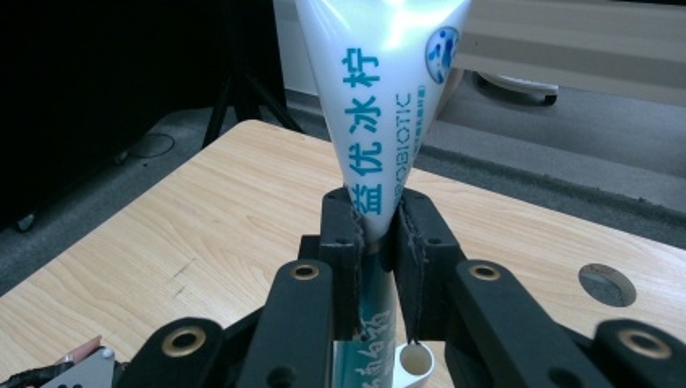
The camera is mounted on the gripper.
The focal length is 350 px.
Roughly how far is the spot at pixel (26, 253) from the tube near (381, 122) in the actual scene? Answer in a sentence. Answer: A string stretched from the spot at pixel (26, 253) to the tube near (381, 122) would measure 152.7 cm.
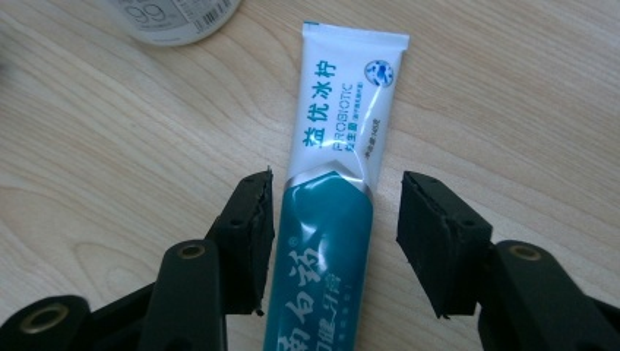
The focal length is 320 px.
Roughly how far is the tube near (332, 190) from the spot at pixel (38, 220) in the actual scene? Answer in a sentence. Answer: A string stretched from the tube near (332, 190) to the spot at pixel (38, 220) would measure 13.3 cm.
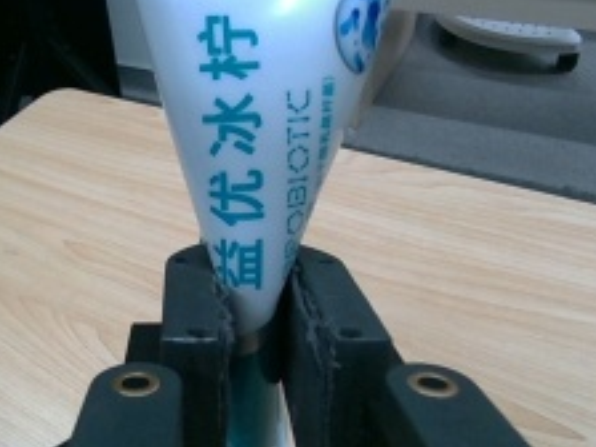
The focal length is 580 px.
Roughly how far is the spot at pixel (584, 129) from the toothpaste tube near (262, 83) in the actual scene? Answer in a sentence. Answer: A string stretched from the spot at pixel (584, 129) to the toothpaste tube near (262, 83) would measure 163.1 cm.
